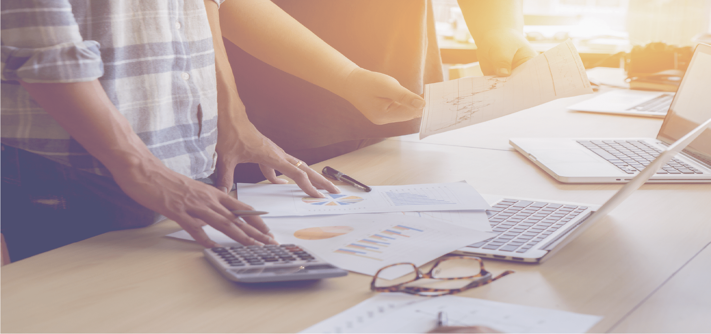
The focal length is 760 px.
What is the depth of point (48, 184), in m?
0.990
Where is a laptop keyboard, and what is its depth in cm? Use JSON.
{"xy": [634, 155], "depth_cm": 126.9}
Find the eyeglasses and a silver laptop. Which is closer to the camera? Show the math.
Eyeglasses: at (434, 278), depth ≈ 81.6 cm
Silver laptop: at (628, 103), depth ≈ 178.7 cm
Comparison: 81.6 < 178.7
Answer: eyeglasses
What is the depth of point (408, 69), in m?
1.453
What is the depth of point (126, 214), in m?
0.980
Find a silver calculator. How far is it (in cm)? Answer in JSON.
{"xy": [269, 263], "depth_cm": 81.3}
